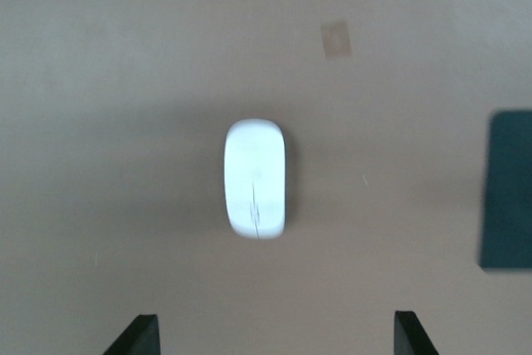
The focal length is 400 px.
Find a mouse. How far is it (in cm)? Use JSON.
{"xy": [255, 170], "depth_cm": 37.9}
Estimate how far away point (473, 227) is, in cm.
39.0
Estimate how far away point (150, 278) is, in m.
0.438
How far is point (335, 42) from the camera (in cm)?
35.1
